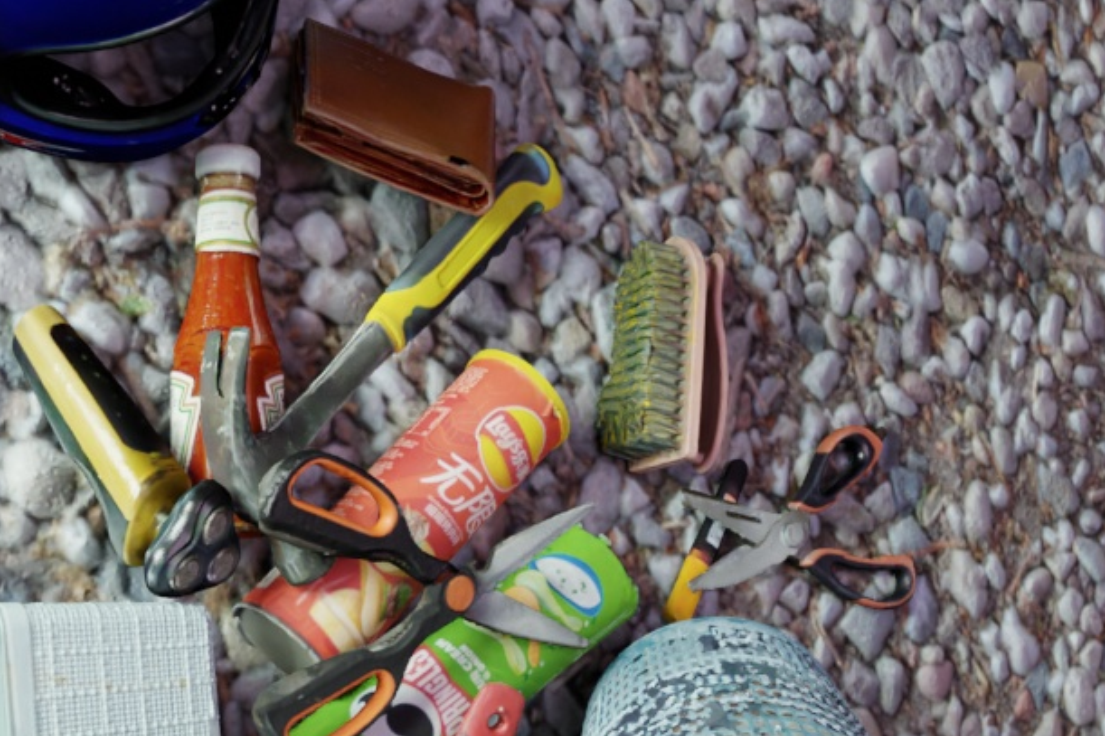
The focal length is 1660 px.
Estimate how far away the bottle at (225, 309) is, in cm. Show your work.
Edges: (205, 147), (205, 479)
Physical span parallel to the image plane ≈ 17.5 cm
Span in pixels = 479 - 147 = 332 px
Distance from the camera = focal length × physical span / span in pixels = 1660 × 17.5 / 332 = 87.5 cm
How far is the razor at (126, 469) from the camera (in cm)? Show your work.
Edges: (14, 327), (233, 570)
Physical span parallel to the image plane ≈ 16.2 cm
Span in pixels = √((233 - 14)² + (570 - 327)²) = 327 px
Distance from the camera = focal length × physical span / span in pixels = 1660 × 16.2 / 327 = 82.2 cm
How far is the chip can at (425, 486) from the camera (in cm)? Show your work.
Edges: (543, 376), (269, 663)
Physical span parallel to the image plane ≈ 21.9 cm
Span in pixels = √((543 - 269)² + (663 - 376)²) = 397 px
Distance from the camera = focal length × physical span / span in pixels = 1660 × 21.9 / 397 = 91.6 cm
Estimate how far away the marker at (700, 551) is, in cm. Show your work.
Edges: (741, 459), (674, 622)
Physical span parallel to the image plane ≈ 11.2 cm
Span in pixels = √((741 - 674)² + (622 - 459)²) = 176 px
Distance from the camera = focal length × physical span / span in pixels = 1660 × 11.2 / 176 = 105.6 cm
